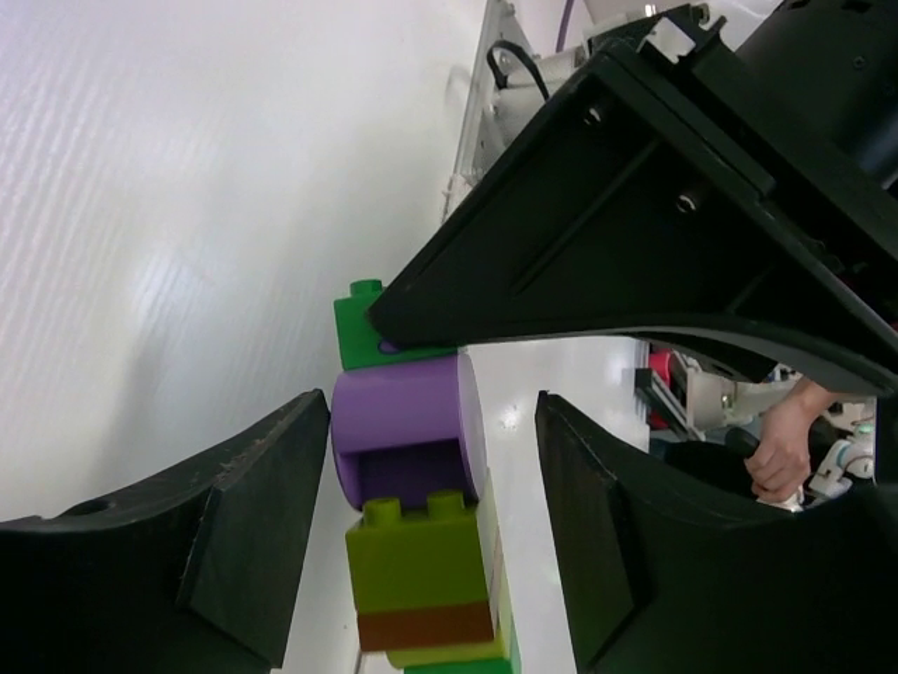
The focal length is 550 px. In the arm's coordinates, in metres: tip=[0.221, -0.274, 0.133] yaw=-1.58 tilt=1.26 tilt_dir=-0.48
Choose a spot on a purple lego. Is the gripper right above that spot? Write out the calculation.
Purple lego: pixel (407, 421)
Where the gripper would land: (172, 411)
Gap right in the image ≈ -0.019 m (measured in the arm's xy plane; from this camera angle, the point appears right of the landing spot)
Gap up in the image ≈ -0.004 m
Image right, in the arm's axes = (cos(yaw), sin(yaw)) = (cos(-1.58), sin(-1.58)) = (-0.009, -1.000)
Image up, in the arm's axes = (-sin(yaw), cos(yaw)) = (1.000, -0.009)
Move = gap right × image right + gap up × image up = -0.019 × (-0.009, -1.000) + (-0.004) × (1.000, -0.009) = (-0.004, 0.019) m
Goal = tip + move = (0.221, -0.274) + (-0.004, 0.019) = (0.217, -0.255) m
Distance to move = √((-0.004)² + 0.019²) = 0.019 m
Lined up (within 0.02 m)? 0.019 < 0.02, so yes
